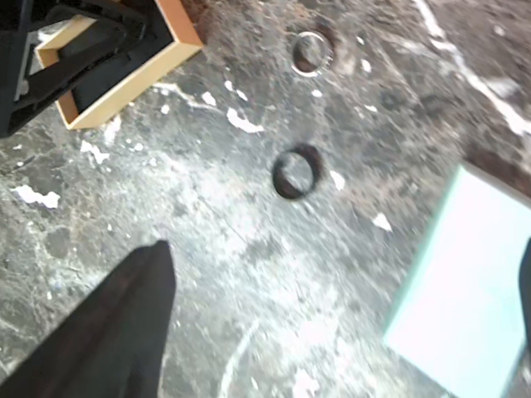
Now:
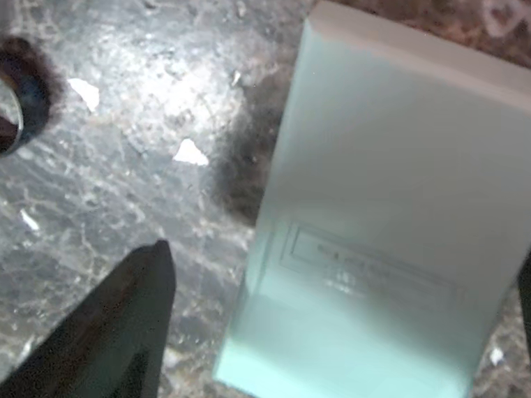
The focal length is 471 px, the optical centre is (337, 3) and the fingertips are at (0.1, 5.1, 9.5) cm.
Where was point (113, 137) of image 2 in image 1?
[344, 205]
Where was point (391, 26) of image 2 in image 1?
[492, 177]
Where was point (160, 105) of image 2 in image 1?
[372, 194]
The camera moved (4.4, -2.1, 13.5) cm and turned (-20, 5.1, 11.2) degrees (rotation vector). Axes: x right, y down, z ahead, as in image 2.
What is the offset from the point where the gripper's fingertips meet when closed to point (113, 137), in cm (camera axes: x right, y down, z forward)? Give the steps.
In image 1: (344, 205)
Lens distortion: small
Corrected for the turn = (344, 205) rotated by (20, -5.1, -11.2) degrees = (324, 30)
Parallax in x = 324 - 113 = 211 px
Pixels from centre = 324 - 337 = -13 px
Depth = (focal length * move right - pixels from centre * move ahead) / parallax = (471 * 4.4 - (-13) * 13.5) / 211 = (2072.4 - (-175.5)) / 211 = 2247.9 / 211 = 10.7 cm
Right of the camera ~ -5.1 cm
Down from the camera ~ 2.8 cm
From the fingertips = (right, down, depth) - fingertips = (-5.1, 2.8, 10.7) - (0.1, 5.1, 9.5) = (-5.2, -2.3, 1.2) cm
If I closed now, would that point be between the fingertips? no
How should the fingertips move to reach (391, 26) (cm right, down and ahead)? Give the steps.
In image 1: (492, 177)
Lens distortion: small, but non-square pixels can throw off triangulation
Estimated depth ~ 8.8 cm
Right of the camera = (x - centre x) * depth / focal length = (391 - 337) * 8.8 / 471 = 1.0 cm
Down from the camera = (y - centre y) * depth / focal length = (26 - 3) * 8.8 / 471 = 0.4 cm
From the fingertips = (right, down, depth) - fingertips = (1.0, 0.4, 8.8) - (0.1, 5.1, 9.5) = (0.9, -4.7, -0.7) cm
If I closed now, would that point be between the fingertips? no
